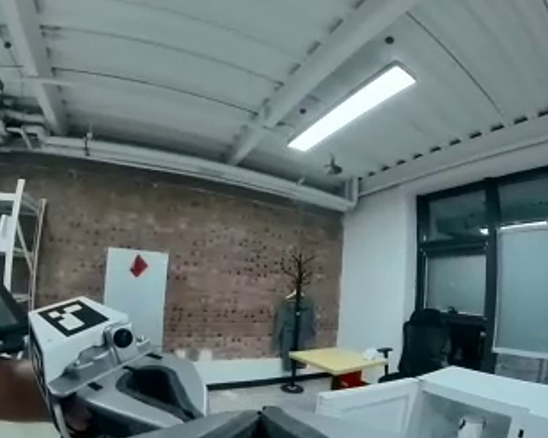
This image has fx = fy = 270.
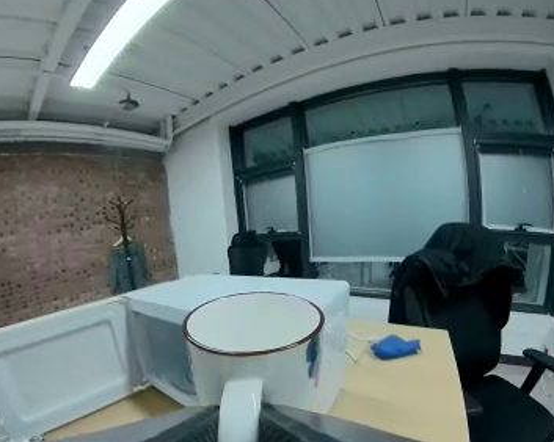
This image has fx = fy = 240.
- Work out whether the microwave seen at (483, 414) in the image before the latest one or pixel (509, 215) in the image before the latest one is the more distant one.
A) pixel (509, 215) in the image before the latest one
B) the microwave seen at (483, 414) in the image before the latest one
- A
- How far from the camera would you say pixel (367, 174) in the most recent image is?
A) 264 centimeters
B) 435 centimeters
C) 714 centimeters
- A
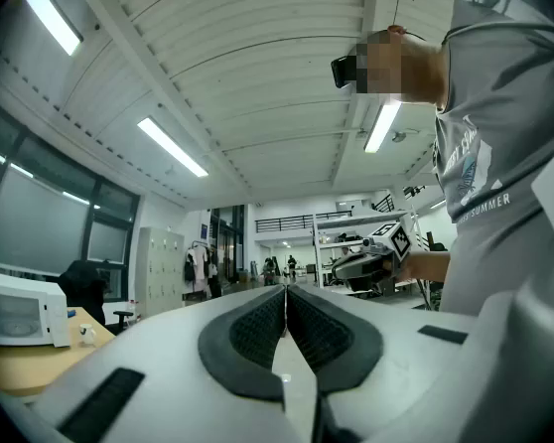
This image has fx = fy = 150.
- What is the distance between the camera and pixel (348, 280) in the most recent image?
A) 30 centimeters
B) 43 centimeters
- A
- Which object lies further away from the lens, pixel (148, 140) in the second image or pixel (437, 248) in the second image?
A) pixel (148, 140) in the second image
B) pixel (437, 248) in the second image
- A
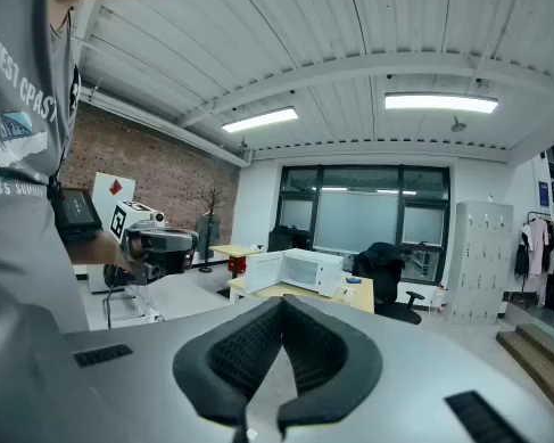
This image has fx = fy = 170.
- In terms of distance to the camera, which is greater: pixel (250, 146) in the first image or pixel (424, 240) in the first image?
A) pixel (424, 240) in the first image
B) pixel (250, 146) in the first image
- A
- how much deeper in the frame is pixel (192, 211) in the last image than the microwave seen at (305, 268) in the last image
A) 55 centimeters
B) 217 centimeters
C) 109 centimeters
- B
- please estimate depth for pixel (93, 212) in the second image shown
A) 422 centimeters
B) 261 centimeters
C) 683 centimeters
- B
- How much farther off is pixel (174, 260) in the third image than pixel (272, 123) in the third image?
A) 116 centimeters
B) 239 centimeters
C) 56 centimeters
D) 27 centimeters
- A
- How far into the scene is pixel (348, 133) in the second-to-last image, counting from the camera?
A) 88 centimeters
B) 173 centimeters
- B
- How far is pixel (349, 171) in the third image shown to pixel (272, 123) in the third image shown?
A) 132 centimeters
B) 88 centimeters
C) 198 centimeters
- C
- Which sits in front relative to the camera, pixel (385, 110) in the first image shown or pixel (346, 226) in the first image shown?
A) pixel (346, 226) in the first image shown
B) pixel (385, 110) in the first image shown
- B
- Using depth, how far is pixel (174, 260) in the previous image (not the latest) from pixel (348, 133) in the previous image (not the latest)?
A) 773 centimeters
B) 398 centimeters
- B
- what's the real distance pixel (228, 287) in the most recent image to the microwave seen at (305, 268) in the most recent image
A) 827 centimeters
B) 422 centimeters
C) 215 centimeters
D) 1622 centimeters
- C
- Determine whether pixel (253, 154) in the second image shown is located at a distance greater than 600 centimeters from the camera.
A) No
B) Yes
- A
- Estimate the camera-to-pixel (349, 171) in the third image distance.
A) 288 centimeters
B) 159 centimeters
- A
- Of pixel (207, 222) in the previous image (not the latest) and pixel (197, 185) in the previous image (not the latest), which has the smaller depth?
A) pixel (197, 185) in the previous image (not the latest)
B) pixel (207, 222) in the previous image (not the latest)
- A
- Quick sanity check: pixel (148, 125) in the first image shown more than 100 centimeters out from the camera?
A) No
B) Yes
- B
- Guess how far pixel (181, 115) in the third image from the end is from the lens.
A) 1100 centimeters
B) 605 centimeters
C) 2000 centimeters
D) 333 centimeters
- D
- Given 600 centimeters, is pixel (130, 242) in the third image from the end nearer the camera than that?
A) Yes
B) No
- A
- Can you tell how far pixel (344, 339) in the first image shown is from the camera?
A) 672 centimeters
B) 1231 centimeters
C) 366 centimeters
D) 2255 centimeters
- C
